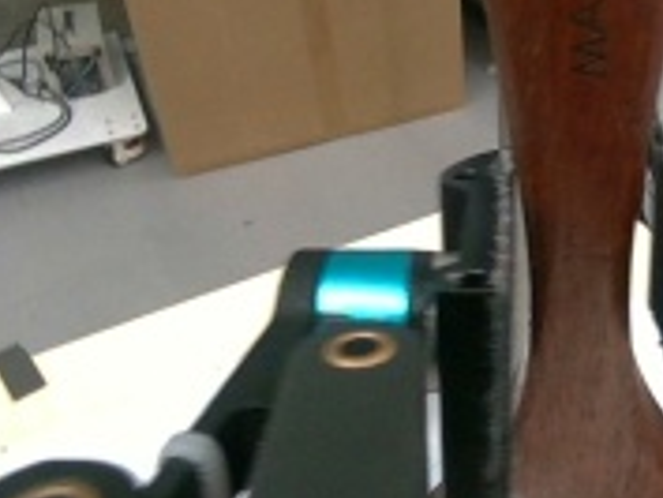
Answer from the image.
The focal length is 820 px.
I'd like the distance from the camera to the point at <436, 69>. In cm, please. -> 198 centimeters
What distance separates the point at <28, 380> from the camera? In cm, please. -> 59 centimeters
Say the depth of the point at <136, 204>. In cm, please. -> 189 centimeters
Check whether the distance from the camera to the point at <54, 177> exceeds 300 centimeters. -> nope
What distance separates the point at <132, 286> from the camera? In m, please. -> 1.67 meters
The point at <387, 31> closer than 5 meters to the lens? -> yep
